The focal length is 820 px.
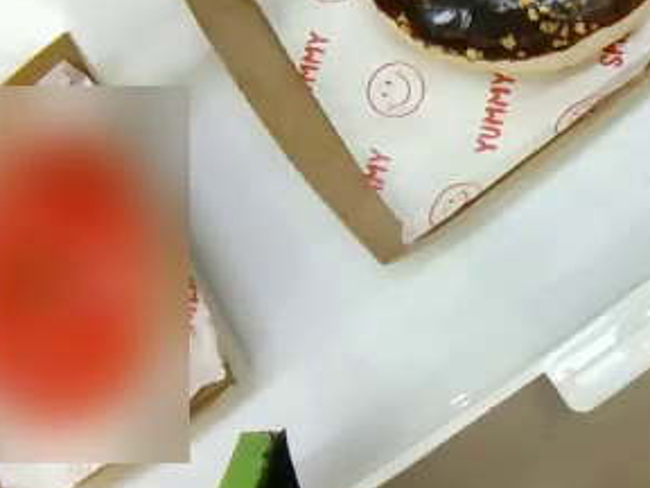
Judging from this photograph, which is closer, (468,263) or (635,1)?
(635,1)

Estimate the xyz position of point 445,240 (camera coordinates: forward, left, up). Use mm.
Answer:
(240, -35, 1)

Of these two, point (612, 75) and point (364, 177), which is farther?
point (364, 177)

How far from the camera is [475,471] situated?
0.780ft

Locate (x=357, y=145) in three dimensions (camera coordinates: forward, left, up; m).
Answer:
(0.247, -0.010, 0.030)

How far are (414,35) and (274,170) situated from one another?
69 millimetres

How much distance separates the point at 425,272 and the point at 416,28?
0.072m

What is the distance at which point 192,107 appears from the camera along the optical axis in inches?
10.80

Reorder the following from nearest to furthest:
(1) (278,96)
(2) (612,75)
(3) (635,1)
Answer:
(3) (635,1) < (2) (612,75) < (1) (278,96)

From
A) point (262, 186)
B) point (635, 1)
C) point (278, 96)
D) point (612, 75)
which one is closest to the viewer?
point (635, 1)

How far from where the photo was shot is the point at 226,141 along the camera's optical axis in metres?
0.269

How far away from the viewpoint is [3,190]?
0.845ft

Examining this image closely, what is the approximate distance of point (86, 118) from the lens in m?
0.265

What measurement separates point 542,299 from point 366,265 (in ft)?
0.178

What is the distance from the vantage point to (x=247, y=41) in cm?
24.8

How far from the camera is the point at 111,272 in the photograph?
0.244 meters

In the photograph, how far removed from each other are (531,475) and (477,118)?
10.7 cm

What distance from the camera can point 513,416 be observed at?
0.235 meters

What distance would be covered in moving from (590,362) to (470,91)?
0.087m

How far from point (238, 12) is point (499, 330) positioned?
129 millimetres

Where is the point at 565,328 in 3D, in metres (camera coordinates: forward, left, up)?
(0.224, -0.068, -0.025)

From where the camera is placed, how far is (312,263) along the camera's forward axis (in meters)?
0.255

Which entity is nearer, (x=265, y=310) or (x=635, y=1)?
(x=635, y=1)
